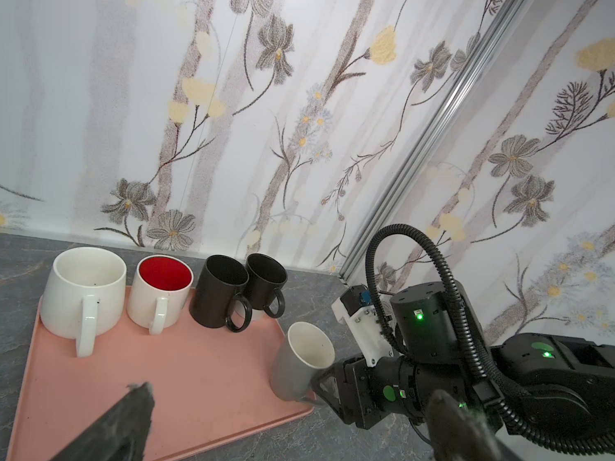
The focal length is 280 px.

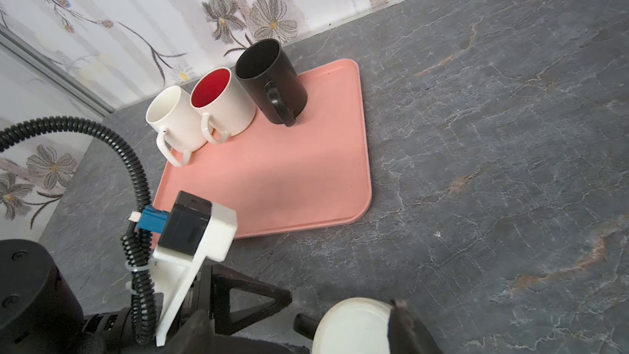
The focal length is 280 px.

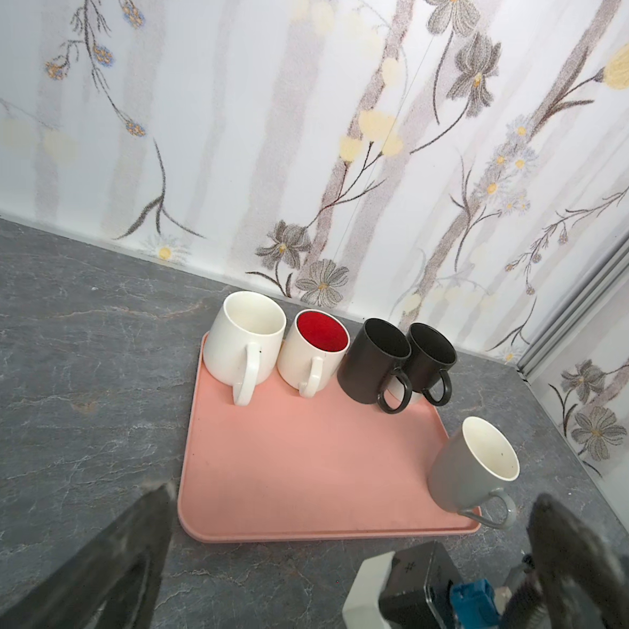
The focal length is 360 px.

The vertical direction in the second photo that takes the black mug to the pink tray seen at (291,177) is down.
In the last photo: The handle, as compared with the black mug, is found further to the left in the image.
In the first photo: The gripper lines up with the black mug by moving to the left.
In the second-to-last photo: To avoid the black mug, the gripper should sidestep right.
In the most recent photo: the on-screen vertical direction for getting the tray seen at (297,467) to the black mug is up
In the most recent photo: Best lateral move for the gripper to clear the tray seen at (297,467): right.
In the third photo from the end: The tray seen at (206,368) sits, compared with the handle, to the right in the photo.
